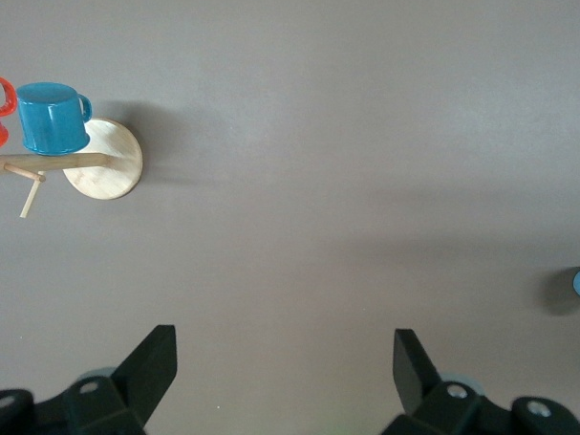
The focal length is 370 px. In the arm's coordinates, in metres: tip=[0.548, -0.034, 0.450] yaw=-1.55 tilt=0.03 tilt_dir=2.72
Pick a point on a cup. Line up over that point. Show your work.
Cup: at (53, 119)
Going straight down, the gripper lands at: (306, 215)
Gap right in the image ~ -0.300 m
Gap up in the image ~ 0.144 m
Image right, in the arm's axes = (cos(yaw), sin(yaw)) = (cos(-1.55), sin(-1.55)) = (0.021, -1.000)
Image up, in the arm's axes = (-sin(yaw), cos(yaw)) = (1.000, 0.021)
Move = gap right * image right + gap up * image up = -0.300 * (0.021, -1.000) + 0.144 * (1.000, 0.021) = (0.138, 0.303) m
New position = tip + move = (0.548, -0.034) + (0.138, 0.303) = (0.686, 0.269) m
Distance to move = sqrt(0.138**2 + 0.303**2) = 0.333 m
Lined up already (within 0.02 m)? 0.333 >= 0.02, so no
